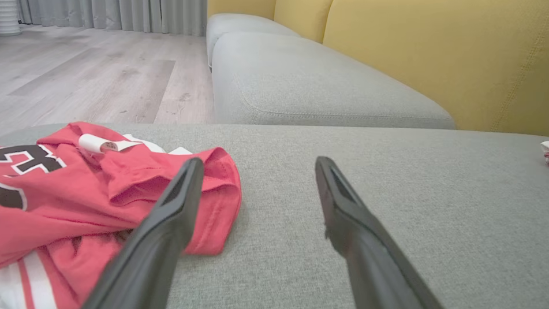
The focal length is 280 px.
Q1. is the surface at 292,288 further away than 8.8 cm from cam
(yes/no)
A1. yes

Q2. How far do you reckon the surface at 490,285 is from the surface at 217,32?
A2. Measured point to point, the surface at 490,285 and the surface at 217,32 are 175.0 cm apart.

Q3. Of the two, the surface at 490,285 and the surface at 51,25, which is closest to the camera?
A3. In this photo, of the surface at 490,285 and the surface at 51,25, the one closer to the camera is the surface at 490,285.

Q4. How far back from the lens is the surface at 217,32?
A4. Measured from the camera, the surface at 217,32 is 166.0 cm away.

